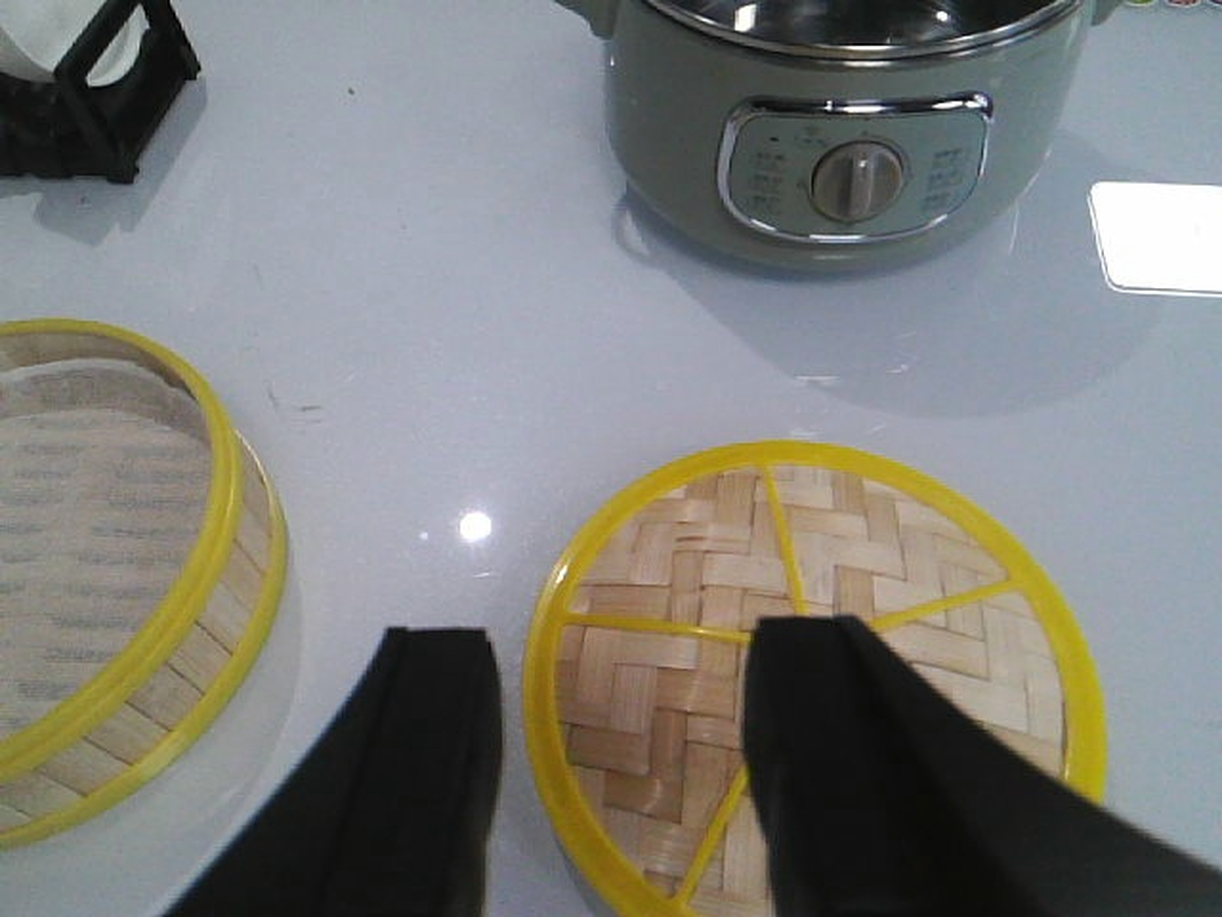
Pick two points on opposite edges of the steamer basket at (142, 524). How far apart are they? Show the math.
True span ~ 18.9 cm
Edge pixels: (143, 339), (143, 784)
Span in the image = 784 - 339 = 445 px
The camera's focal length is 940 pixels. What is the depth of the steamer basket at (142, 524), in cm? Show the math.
Depth = focal length * true span / span in the image = 940 * 18.9 / 445 = 39.9 cm
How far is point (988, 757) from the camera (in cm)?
8.1
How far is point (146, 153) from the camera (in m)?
0.608
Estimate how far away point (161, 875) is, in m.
0.357
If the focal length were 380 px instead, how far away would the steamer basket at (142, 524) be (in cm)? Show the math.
Depth = focal length * true span / span in the image = 380 * 18.9 / 445 = 16.1 cm
